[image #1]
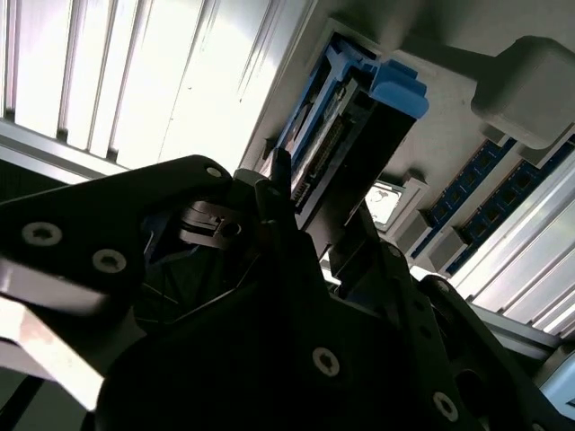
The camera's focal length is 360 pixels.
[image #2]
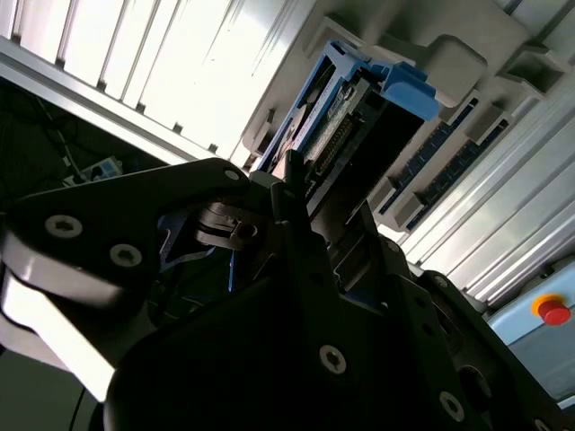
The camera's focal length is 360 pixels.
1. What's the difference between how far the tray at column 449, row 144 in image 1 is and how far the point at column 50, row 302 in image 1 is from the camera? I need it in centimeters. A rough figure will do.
around 20 cm
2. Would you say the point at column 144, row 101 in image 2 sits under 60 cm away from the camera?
yes
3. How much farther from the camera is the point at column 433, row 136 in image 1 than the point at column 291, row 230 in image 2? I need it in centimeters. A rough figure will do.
17 cm
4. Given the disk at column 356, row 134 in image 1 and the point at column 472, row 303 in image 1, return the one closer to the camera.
the disk at column 356, row 134 in image 1
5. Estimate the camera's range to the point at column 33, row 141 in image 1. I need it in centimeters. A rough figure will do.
around 28 cm
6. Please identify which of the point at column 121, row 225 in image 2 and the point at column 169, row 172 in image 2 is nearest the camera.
the point at column 121, row 225 in image 2
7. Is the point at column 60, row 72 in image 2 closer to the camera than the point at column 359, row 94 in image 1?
no
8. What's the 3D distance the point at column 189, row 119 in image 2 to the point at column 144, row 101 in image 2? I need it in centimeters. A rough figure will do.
around 5 cm
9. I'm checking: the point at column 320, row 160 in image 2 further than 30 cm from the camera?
no
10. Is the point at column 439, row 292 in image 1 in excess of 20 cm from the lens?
no
